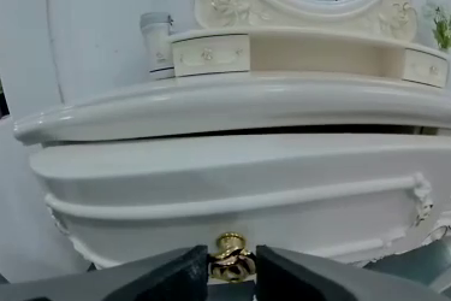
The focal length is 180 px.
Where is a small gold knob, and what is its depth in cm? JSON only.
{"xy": [229, 261], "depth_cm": 8.6}
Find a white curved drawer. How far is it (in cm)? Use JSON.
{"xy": [253, 187], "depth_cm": 9.3}
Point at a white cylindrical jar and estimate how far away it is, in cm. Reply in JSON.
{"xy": [158, 42], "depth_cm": 40.4}
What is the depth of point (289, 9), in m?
0.377
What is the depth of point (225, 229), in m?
0.101
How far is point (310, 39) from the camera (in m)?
0.341
